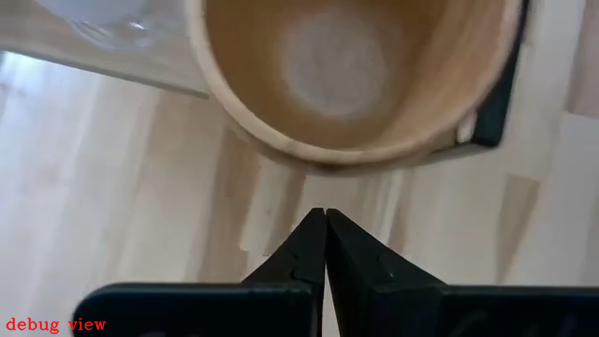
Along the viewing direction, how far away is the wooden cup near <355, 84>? It's about 0.142 m away.
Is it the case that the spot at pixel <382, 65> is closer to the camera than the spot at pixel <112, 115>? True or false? True
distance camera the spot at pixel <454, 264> Depth: 0.277 m.
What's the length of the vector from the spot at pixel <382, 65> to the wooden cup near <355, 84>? 0.015 m or so.
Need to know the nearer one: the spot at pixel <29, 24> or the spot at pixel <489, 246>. Closer: the spot at pixel <29, 24>
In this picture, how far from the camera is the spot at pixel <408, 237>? Roughly 0.281 m.
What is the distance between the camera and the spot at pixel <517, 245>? 0.281 m.
